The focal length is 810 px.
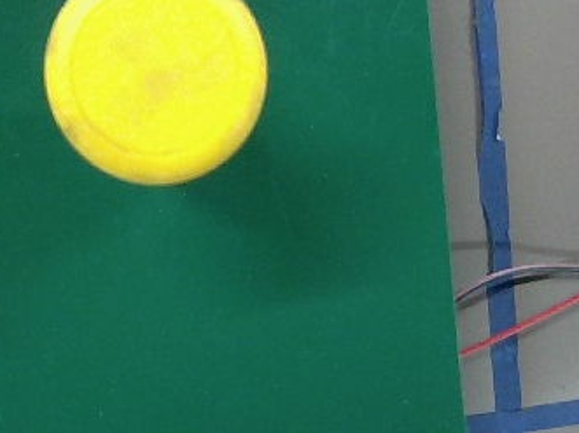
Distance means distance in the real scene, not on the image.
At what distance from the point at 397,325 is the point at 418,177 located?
40 mm

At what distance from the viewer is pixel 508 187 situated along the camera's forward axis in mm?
296

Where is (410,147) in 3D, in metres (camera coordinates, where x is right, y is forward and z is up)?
(0.031, 0.215, 0.018)

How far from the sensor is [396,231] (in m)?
0.218

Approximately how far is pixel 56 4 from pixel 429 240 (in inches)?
4.48

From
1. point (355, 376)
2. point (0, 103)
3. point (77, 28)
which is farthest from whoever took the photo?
point (355, 376)

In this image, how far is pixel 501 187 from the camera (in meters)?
0.295

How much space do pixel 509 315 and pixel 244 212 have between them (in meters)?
0.134

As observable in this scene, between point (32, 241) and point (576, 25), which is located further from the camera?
point (576, 25)

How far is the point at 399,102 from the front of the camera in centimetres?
21.3

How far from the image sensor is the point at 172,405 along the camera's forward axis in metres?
0.217

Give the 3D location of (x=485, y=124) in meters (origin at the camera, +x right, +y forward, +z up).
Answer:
(0.068, 0.292, 0.032)

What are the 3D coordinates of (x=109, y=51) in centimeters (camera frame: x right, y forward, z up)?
(-3.5, 15.5, 3.2)

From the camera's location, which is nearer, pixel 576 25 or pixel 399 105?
pixel 399 105

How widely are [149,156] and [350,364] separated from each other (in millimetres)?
93

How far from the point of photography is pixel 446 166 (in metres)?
0.292

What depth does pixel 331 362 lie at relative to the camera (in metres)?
0.221

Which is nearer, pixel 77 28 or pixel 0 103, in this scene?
pixel 77 28

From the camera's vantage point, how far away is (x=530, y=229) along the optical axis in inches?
11.76

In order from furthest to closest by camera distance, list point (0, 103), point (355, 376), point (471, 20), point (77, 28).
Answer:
point (471, 20) > point (355, 376) > point (0, 103) > point (77, 28)

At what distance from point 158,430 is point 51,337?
0.127 feet

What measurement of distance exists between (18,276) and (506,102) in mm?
178

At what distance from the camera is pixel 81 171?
0.672ft
